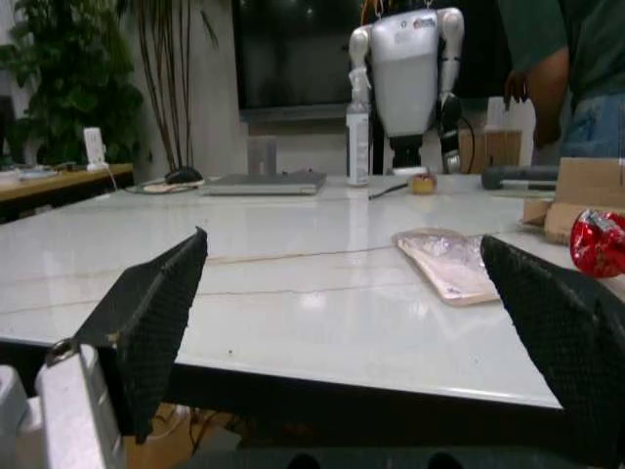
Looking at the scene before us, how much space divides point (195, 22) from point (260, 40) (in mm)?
624

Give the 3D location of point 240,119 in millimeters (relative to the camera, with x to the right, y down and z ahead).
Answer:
(-552, -707, 2555)

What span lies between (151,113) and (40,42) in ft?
2.662

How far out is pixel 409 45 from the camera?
95.1cm

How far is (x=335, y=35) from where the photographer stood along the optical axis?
2.291 m

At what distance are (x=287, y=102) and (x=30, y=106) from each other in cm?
188.4

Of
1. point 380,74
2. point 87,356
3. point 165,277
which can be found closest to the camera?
point 87,356

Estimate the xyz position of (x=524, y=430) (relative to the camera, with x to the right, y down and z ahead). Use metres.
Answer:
(0.147, 0.099, 0.215)

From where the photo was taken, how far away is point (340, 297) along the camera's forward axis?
0.341 meters

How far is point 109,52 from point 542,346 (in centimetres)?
300.7

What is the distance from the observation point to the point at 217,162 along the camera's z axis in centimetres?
279.7

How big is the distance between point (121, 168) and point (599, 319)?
205.3cm

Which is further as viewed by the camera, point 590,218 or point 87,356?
point 590,218

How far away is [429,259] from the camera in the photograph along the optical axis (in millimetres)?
390

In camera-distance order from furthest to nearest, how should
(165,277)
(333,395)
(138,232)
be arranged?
(138,232) → (333,395) → (165,277)

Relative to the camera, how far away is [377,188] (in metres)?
0.801

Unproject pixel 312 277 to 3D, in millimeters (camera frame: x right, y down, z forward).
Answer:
(4, 37, 384)

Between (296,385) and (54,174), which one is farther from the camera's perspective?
(54,174)

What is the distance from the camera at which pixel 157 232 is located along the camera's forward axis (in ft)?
1.852

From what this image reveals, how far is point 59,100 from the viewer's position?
2292 mm

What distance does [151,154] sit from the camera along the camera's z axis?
2962 mm

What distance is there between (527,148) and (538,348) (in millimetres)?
2347

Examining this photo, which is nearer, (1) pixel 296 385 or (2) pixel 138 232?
(1) pixel 296 385
